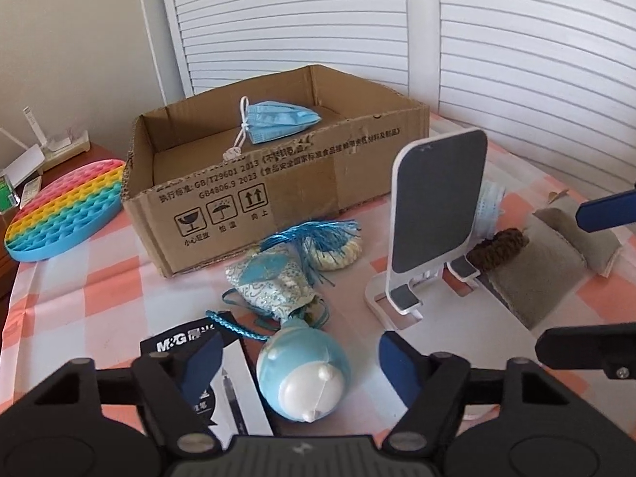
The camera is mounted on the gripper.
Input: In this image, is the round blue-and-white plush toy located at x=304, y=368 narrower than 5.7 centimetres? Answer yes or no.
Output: Yes
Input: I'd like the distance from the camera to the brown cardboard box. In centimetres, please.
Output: 24.6
